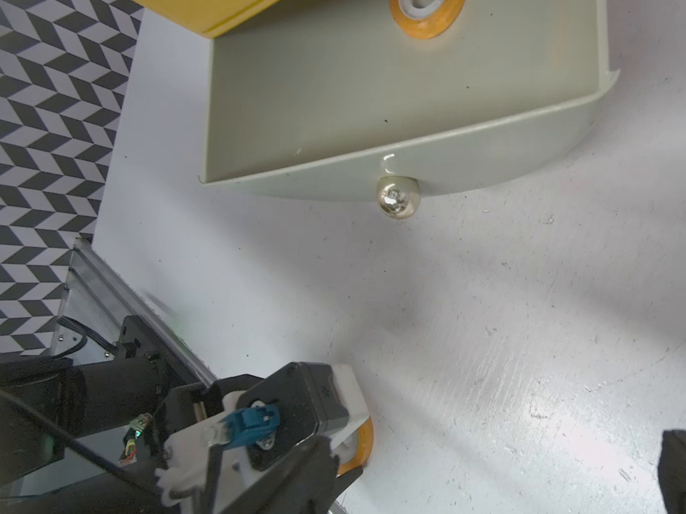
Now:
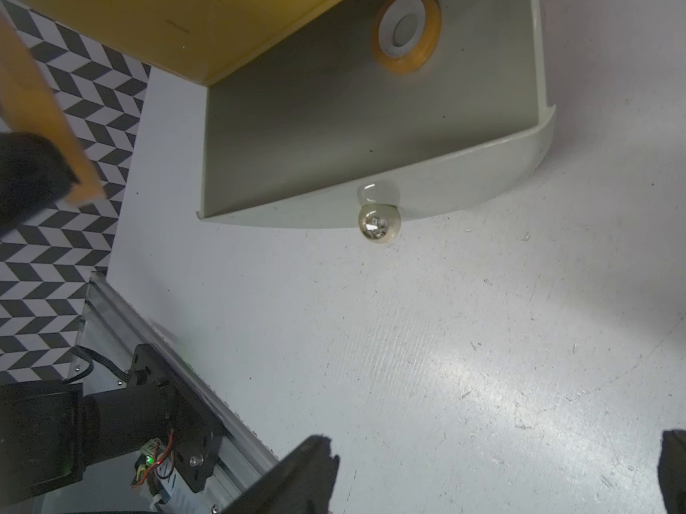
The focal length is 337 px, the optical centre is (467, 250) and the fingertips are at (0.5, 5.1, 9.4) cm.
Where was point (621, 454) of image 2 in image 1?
[642, 447]
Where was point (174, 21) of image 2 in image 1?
out of view
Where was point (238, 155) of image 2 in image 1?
[244, 115]
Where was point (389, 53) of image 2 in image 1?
[409, 15]
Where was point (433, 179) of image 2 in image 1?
[466, 151]
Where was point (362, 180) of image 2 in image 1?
[383, 148]
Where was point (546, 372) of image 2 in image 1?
[566, 362]
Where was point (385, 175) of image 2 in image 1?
[409, 144]
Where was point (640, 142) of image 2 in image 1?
[679, 124]
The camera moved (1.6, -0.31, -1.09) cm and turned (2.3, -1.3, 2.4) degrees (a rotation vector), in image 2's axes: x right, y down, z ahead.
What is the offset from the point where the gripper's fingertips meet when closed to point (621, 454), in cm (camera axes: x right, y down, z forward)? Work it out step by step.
Same point in image 1: (642, 447)
Lens distortion: small
Without the rotation = (642, 447) rotated by (-2.3, 1.3, -2.4) degrees = (665, 460)
Disparity in x = 665 − 621 = 44 px
Pixels from centre = 665 − 467 = 198 px
Depth = (focal length × move right − pixels from centre × move ahead) / disparity = (337 × 1.6 − 198 × (-1.09)) / 44 = (539.2 − (-215.82)) / 44 = 755.02 / 44 = 17.2 cm
Right of the camera ≈ 7.8 cm
Down from the camera ≈ 9.7 cm
From the fingertips = (right, down, depth) − fingertips = (7.8, 9.7, 17.2) − (0.5, 5.1, 9.4) = (7.3, 4.6, 7.8) cm
Is that point where the fingertips would close? no
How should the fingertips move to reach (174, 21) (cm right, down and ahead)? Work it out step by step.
Same point in image 1: out of view, so can't triangulate
Depth by eye ≈ 15.5 cm
Right of the camera ≈ -13.6 cm
Down from the camera ≈ -9.9 cm
From the fingertips = (right, down, depth) − fingertips = (-13.6, -9.9, 15.5) − (0.5, 5.1, 9.4) = (-14.1, -15.0, 6.1) cm
Is that point where the fingertips would close? no
